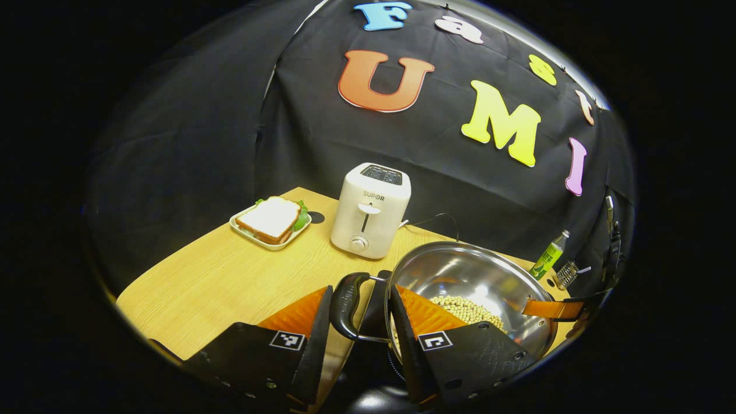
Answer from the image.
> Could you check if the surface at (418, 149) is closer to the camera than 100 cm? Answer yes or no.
yes
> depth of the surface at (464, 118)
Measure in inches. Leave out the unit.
19
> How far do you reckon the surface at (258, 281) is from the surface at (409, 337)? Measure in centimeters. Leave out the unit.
24
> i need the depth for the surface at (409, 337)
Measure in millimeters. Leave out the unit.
72
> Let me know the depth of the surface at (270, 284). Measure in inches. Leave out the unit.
9
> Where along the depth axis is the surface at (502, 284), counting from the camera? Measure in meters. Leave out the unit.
0.20
